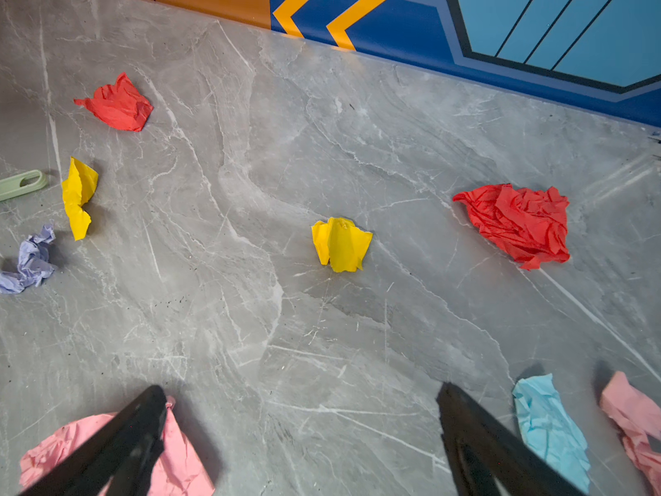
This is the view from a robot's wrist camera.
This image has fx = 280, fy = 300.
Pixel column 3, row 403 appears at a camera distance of 0.192 m.
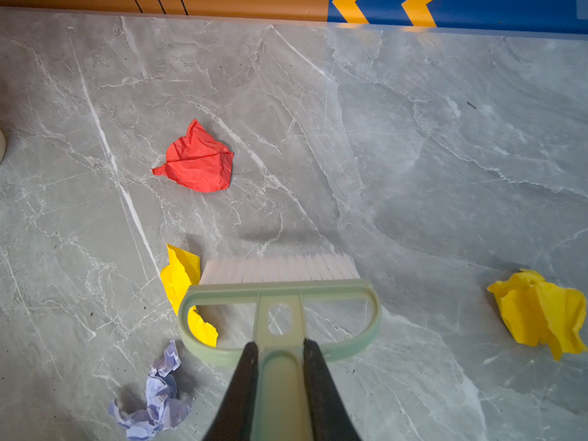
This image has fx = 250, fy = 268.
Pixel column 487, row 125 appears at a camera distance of 0.247 m.
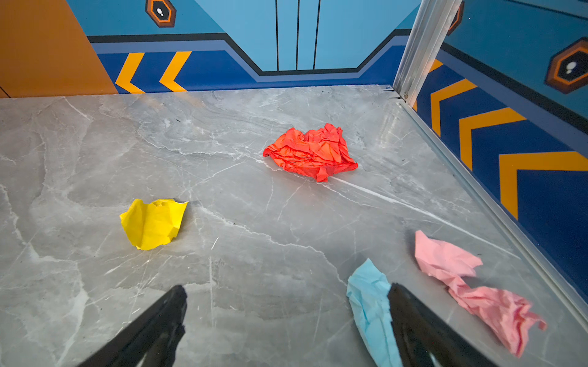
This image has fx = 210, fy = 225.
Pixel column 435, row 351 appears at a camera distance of 0.066 m.
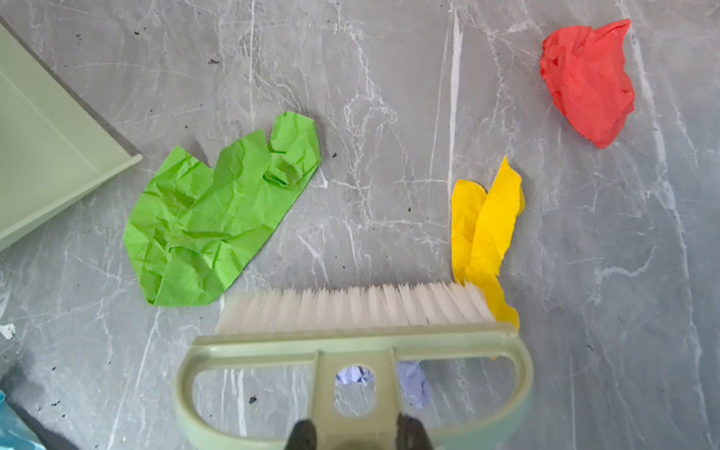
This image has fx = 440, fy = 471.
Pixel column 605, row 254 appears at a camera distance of 0.240 m.
